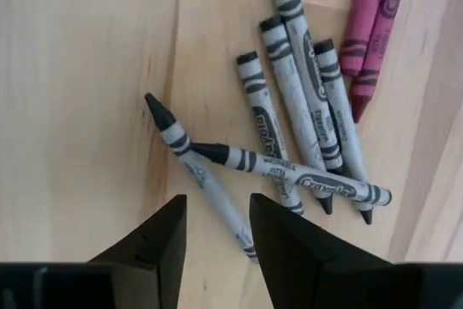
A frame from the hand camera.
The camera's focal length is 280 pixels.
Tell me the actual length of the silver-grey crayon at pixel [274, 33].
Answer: Estimated 6.4 centimeters.
